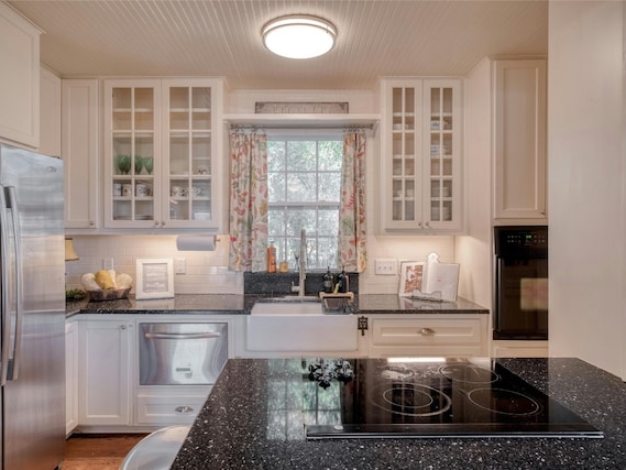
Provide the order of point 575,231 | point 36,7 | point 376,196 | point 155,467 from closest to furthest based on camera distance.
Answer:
1. point 155,467
2. point 575,231
3. point 36,7
4. point 376,196

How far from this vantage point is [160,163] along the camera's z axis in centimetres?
270

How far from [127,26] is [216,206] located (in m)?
1.18

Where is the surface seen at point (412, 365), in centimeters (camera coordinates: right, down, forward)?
(34, 46, 136)

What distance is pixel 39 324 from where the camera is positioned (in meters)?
1.78

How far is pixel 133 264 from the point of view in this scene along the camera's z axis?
9.75ft

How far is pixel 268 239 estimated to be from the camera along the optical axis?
10.1 ft

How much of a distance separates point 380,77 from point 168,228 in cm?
184

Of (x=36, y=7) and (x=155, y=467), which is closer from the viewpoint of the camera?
(x=155, y=467)

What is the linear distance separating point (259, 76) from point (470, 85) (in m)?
1.49

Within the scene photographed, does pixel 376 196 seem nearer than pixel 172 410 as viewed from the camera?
No

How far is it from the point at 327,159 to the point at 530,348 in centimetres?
192

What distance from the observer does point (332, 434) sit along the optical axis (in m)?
0.85

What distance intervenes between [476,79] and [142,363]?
9.48ft

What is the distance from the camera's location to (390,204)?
279 cm

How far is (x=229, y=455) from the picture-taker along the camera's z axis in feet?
2.57

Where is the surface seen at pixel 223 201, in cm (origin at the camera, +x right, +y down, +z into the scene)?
(-66, -25, 285)

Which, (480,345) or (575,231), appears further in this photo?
(480,345)

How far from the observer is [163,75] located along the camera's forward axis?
2681 millimetres

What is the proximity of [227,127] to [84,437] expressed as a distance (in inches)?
91.4

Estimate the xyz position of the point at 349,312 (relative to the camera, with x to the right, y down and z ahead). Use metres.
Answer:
(0.23, 0.49, 2.47)

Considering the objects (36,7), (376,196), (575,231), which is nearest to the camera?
(575,231)

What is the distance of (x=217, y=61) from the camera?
2503 millimetres
